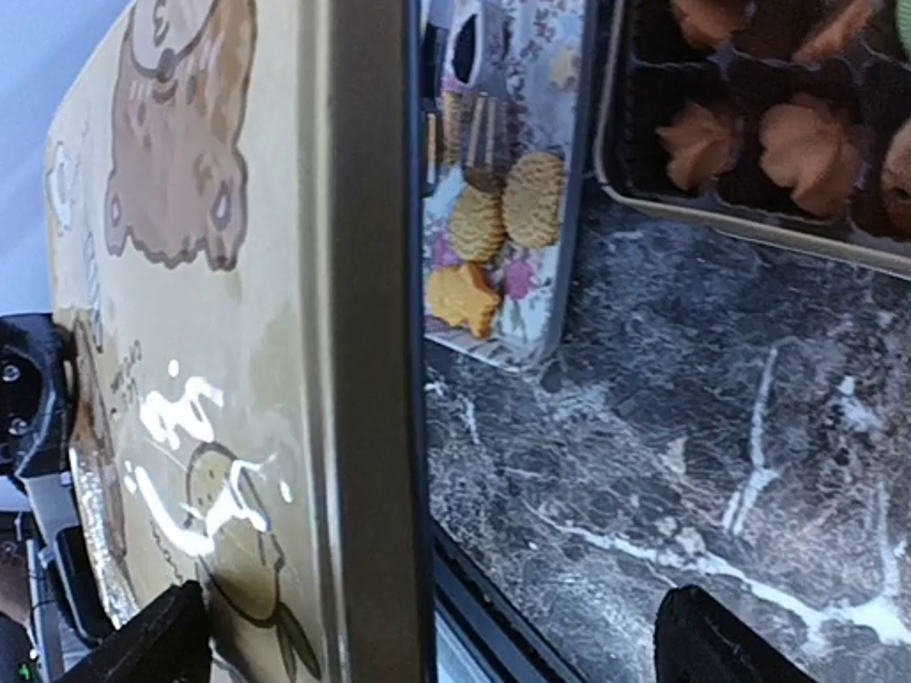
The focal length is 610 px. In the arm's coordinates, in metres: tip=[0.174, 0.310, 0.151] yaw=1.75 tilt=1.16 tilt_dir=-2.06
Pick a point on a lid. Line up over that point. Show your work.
Lid: at (232, 197)
Spot straight below the gripper: (433, 625)
Gap right in the picture ≈ 0.012 m, after correcting for the viewing angle (in raw pixels, the point is left of the landing spot)
Gap up in the picture ≈ 0.064 m
Picture right, in the arm's axes = (cos(yaw), sin(yaw)) = (cos(1.75), sin(1.75)) = (-0.178, 0.984)
Picture up, in the arm's axes = (-sin(yaw), cos(yaw)) = (-0.984, -0.178)
Move = gap right × picture right + gap up × picture up = 0.012 × (-0.178, 0.984) + 0.064 × (-0.984, -0.178) = (-0.065, 0.000) m
Target = tip + move = (0.174, 0.310) + (-0.065, 0.000) = (0.109, 0.310) m
Distance to move = √((-0.065)² + 0.000²) = 0.065 m
Lined up already (within 0.02 m)? 0.065 ≥ 0.02, so no
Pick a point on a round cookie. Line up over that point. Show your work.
Round cookie: at (536, 179)
Spot straight below the gripper: (433, 625)
Gap right in the picture ≈ -0.127 m, after correcting for the viewing angle (in raw pixels, the point is right of the landing spot)
Gap up in the picture ≈ 0.148 m
Picture right, in the arm's axes = (cos(yaw), sin(yaw)) = (cos(1.75), sin(1.75)) = (-0.178, 0.984)
Picture up, in the arm's axes = (-sin(yaw), cos(yaw)) = (-0.984, -0.178)
Move = gap right × picture right + gap up × picture up = -0.127 × (-0.178, 0.984) + 0.148 × (-0.984, -0.178) = (-0.123, -0.151) m
Target = tip + move = (0.174, 0.310) + (-0.123, -0.151) = (0.051, 0.159) m
Distance to move = √((-0.123)² + (-0.151)²) = 0.195 m
Lined up already (within 0.02 m)? 0.195 ≥ 0.02, so no
